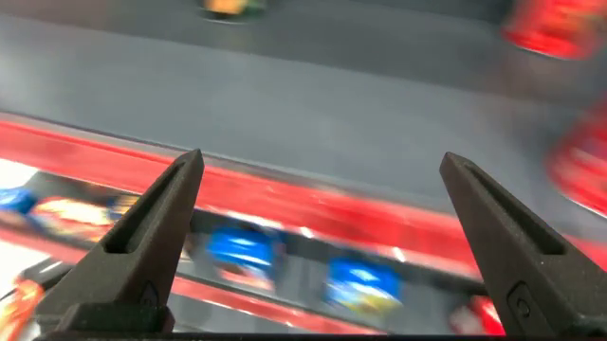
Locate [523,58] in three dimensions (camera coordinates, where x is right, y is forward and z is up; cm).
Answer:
(22.7, 31.6, 11.6)

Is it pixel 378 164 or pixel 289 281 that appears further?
pixel 289 281

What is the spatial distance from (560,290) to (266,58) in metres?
0.298

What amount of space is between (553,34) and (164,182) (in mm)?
403

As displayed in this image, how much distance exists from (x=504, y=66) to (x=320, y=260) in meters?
0.414

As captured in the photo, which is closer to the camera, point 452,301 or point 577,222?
point 577,222

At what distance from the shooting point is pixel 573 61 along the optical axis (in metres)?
0.314

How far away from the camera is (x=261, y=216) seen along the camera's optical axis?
0.816ft

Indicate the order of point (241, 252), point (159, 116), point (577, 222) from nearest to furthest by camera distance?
point (577, 222)
point (159, 116)
point (241, 252)

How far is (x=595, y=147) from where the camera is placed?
0.198 m

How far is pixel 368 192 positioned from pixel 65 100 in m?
0.274

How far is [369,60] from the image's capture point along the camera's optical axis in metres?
0.312

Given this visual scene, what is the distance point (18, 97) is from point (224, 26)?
0.674 ft

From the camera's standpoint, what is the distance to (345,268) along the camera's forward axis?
1.488 feet

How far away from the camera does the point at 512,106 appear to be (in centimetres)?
27.1

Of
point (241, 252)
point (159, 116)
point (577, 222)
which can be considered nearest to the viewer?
point (577, 222)

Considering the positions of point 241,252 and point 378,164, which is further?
point 241,252

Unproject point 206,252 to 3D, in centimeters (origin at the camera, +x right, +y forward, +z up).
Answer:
(-17.9, 58.0, -15.3)

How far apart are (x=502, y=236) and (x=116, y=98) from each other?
30.4cm

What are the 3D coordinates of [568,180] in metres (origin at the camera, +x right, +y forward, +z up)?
(0.188, 0.217, -0.007)

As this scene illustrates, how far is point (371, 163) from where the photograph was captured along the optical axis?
0.235m

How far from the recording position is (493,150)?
0.797ft

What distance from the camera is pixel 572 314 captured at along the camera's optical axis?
6.3 centimetres
